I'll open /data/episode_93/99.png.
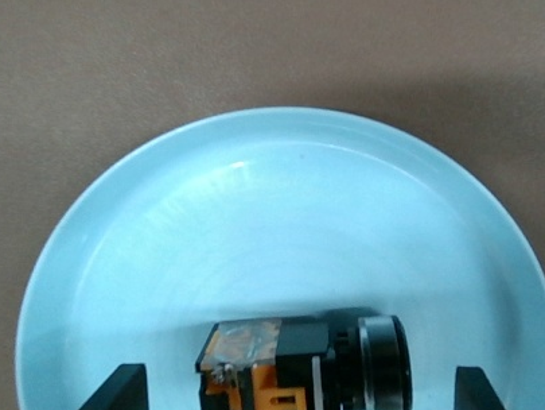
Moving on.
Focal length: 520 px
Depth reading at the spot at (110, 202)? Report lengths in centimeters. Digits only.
18.3
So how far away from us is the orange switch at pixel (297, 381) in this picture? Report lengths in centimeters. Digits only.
15.9
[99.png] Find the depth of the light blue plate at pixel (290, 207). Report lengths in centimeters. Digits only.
18.1
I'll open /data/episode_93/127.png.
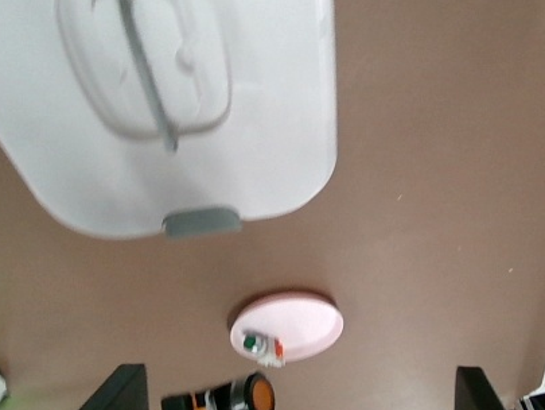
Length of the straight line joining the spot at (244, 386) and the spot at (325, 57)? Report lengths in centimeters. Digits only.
25.8
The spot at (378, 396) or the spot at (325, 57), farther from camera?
spot at (378, 396)
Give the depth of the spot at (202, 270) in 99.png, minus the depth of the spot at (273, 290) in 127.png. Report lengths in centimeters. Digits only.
-60.5
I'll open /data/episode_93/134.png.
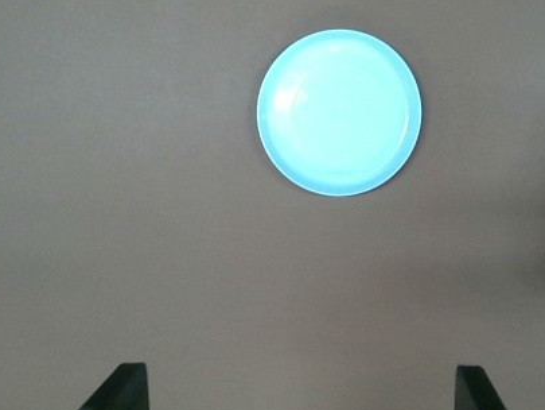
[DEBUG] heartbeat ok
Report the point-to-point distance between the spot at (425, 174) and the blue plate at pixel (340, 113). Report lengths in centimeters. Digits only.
12.1
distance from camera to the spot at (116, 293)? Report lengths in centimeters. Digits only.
67.1
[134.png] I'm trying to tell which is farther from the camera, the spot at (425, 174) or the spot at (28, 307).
spot at (28, 307)
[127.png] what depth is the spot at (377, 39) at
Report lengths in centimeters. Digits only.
50.7
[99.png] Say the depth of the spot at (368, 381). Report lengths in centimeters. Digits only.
16.3
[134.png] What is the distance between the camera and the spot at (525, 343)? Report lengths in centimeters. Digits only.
60.0
